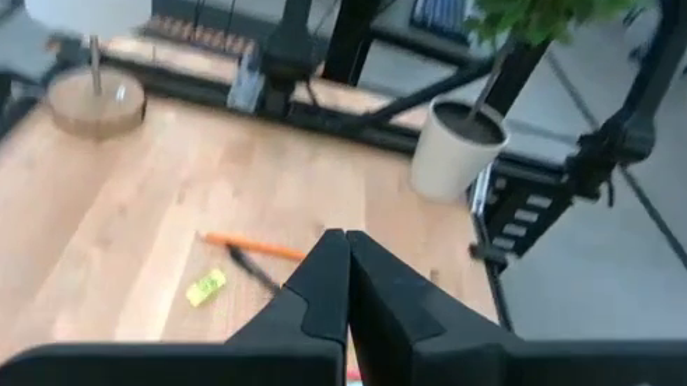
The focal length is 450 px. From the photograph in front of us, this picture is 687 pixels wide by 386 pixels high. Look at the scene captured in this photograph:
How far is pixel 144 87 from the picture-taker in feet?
2.44

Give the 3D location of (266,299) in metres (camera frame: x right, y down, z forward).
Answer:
(-0.094, 0.128, 0.546)

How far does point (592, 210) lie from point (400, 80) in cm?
122.5

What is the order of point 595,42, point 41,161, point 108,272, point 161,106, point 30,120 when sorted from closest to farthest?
point 108,272
point 41,161
point 30,120
point 161,106
point 595,42

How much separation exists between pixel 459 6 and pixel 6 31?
2.24m

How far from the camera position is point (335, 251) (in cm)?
9.4

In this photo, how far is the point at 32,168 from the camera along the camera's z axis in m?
0.57

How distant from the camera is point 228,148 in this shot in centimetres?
71.4

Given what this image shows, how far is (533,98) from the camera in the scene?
10.909 feet

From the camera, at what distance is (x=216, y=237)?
1.917 ft

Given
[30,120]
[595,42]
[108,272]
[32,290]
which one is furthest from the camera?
[595,42]

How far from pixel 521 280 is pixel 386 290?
207.1 centimetres

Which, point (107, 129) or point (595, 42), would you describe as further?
point (595, 42)

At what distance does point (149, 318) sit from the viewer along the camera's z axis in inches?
19.07

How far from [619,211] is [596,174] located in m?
1.98

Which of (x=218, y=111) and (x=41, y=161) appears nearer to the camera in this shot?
(x=41, y=161)

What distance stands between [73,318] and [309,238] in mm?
303

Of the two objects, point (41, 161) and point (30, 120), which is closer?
point (41, 161)

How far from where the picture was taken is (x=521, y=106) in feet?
10.42

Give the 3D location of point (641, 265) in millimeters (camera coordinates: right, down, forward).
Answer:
(1414, 341, 2289)

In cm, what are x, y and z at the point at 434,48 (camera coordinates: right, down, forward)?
(21.2, -34.3, 107.8)

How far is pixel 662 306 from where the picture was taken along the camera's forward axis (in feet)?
6.94

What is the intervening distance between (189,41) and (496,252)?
2.664ft
